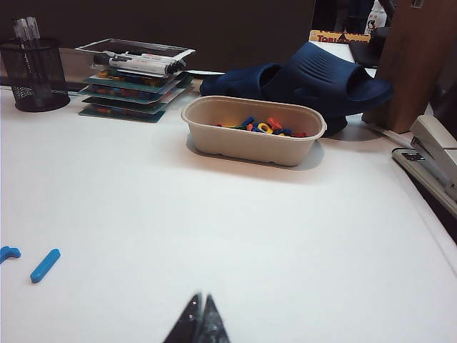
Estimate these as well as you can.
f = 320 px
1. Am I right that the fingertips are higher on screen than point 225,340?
yep
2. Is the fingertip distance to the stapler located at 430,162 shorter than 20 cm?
nope
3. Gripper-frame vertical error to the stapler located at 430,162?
down: 12.0 cm
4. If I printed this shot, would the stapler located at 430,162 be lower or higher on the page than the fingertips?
higher
